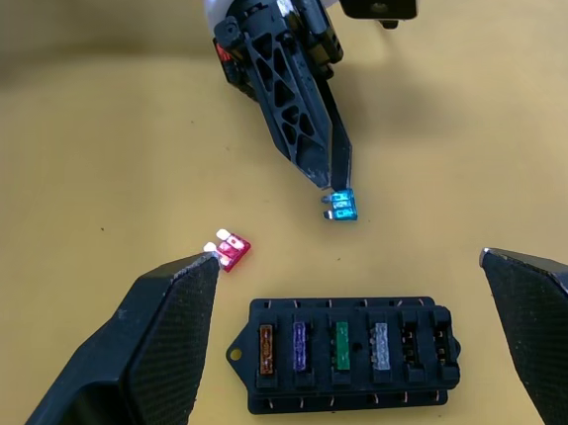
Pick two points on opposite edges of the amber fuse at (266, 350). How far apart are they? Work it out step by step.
Actual span ≈ 1.9 cm
Edge pixels: (266, 324), (266, 375)
Span in pixels = 375 − 324 = 51 px
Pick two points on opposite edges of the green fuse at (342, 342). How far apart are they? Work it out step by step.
Actual span ≈ 1.9 cm
Edge pixels: (342, 321), (342, 370)
Span in pixels = 370 − 321 = 49 px
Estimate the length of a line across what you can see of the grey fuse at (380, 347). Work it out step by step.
Actual span ≈ 1.8 cm
Edge pixels: (379, 323), (382, 370)
Span in pixels = √((382 − 379)² + (370 − 323)²) = 47 px
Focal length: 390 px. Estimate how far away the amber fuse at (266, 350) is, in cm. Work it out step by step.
Depth = focal length × actual span / span in pixels = 390 × 1.9 / 51 = 14.5 cm
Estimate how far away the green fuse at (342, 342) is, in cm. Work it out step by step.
Depth = focal length × actual span / span in pixels = 390 × 1.9 / 49 = 15.1 cm
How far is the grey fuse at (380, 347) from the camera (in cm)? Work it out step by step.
Depth = focal length × actual span / span in pixels = 390 × 1.8 / 47 = 14.9 cm
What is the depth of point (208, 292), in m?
0.097
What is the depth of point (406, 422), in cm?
18.6
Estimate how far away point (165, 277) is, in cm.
7.7
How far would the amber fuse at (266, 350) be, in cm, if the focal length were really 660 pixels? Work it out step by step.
Depth = focal length × actual span / span in pixels = 660 × 1.9 / 51 = 24.6 cm
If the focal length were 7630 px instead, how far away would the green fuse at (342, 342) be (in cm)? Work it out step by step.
Depth = focal length × actual span / span in pixels = 7630 × 1.9 / 49 = 295.9 cm
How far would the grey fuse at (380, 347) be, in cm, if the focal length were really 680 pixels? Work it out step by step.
Depth = focal length × actual span / span in pixels = 680 × 1.8 / 47 = 26.0 cm
